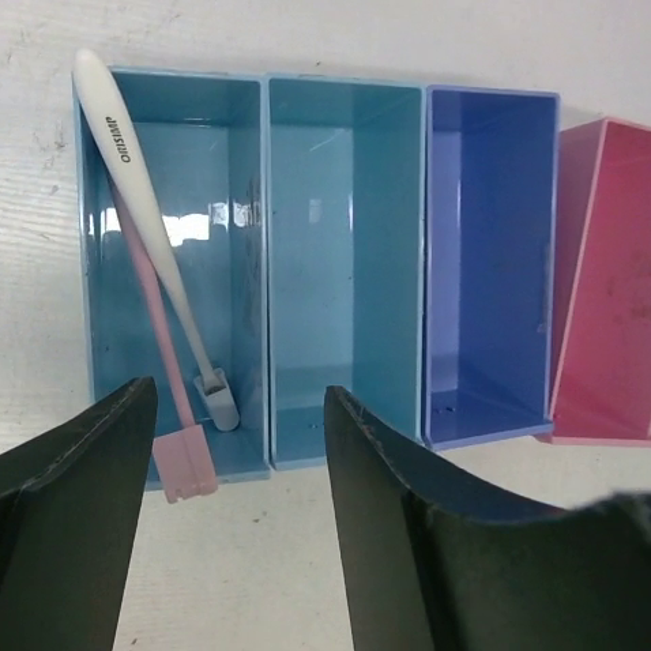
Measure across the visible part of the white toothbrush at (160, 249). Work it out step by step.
True span ≈ 18.1 cm
Edges: (80, 49), (232, 429)
Span in the image = sqrt((232 - 80)^2 + (429 - 49)^2) = 409 px
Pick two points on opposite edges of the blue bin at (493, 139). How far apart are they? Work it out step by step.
True span ≈ 16.7 cm
Edges: (488, 439), (493, 89)
Span in the image = sqrt((493 - 488)^2 + (439 - 89)^2) = 350 px
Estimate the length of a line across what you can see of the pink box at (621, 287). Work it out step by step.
True span ≈ 16.8 cm
Edges: (613, 444), (630, 124)
Span in the image = sqrt((630 - 613)^2 + (444 - 124)^2) = 320 px
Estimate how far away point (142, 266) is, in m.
0.237
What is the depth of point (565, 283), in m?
0.274
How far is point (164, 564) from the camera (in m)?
0.306
